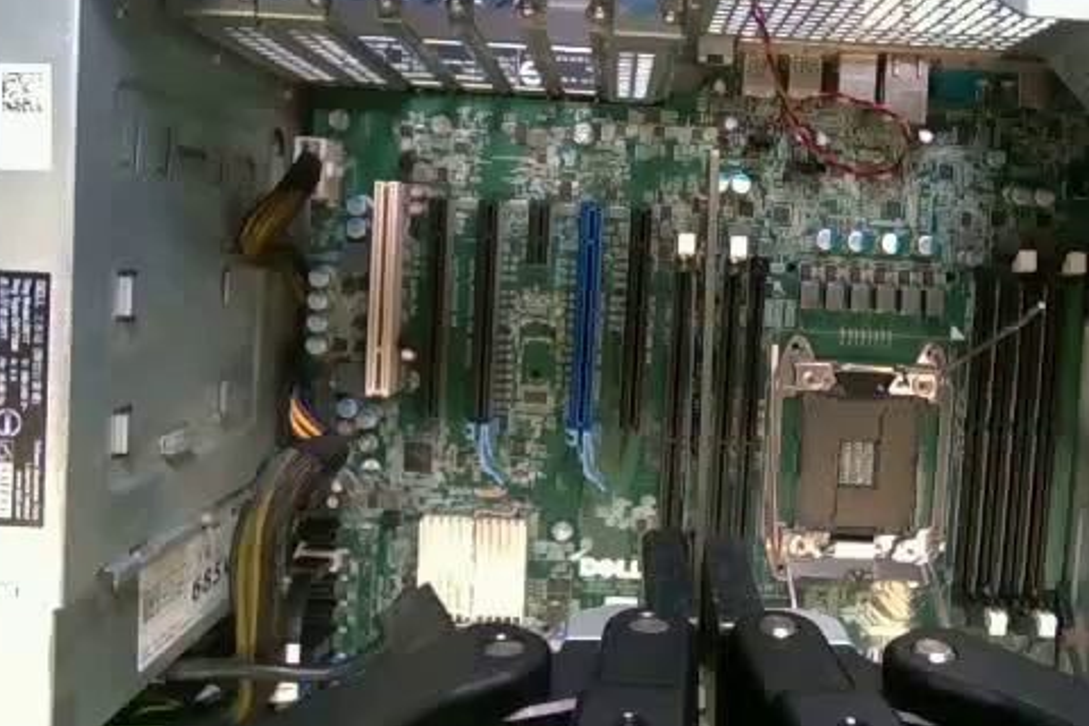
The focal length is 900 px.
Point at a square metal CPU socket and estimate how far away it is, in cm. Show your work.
Position in the image: (858, 439)
Endpoints: (855, 534), (862, 398)
Size in the image = √((862 − 855)² + (534 − 398)²) = 136 px
Real size ≈ 5.7 cm
Depth = focal length × real size / size in the image = 900 × 5.7 / 136 = 37.7 cm
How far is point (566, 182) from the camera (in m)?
0.363
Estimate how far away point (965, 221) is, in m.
0.366
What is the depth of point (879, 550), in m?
0.369
